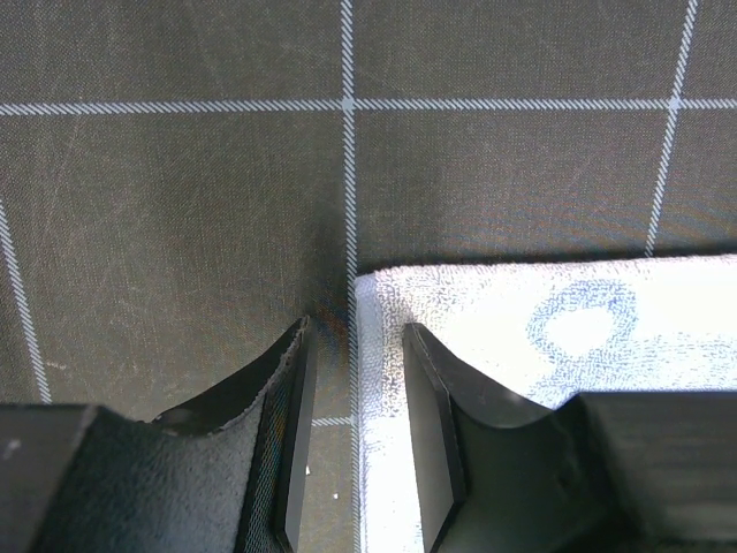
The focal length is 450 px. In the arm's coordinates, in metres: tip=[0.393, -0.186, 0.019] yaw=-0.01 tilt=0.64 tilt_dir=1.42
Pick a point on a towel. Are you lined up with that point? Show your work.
Towel: at (554, 331)
Where the gripper would land if lowered vertically: (358, 330)
Offset right in the picture ≈ 0.069 m
Offset up in the picture ≈ -0.001 m
Picture right, in the arm's axes = (cos(yaw), sin(yaw)) = (cos(-0.01), sin(-0.01)) = (1.000, -0.010)
Picture up, in the arm's axes = (-sin(yaw), cos(yaw)) = (0.010, 1.000)
Move = offset right × picture right + offset up × picture up = 0.069 × (1.000, -0.010) + (-0.001) × (0.010, 1.000) = (0.069, -0.002) m
Target = tip + move = (0.393, -0.186) + (0.069, -0.002) = (0.462, -0.188) m
Distance to move = √(0.069² + (-0.002)²) = 0.069 m
Lined up (within 0.02 m)? 0.069 ≥ 0.02, so no
